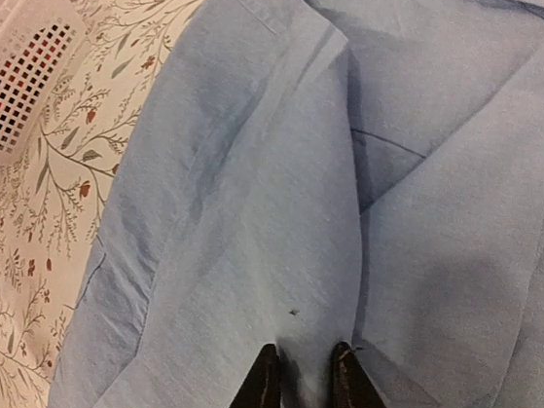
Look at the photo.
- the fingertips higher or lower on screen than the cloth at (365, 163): lower
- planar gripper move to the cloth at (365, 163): right 2.6cm, up 3.7cm
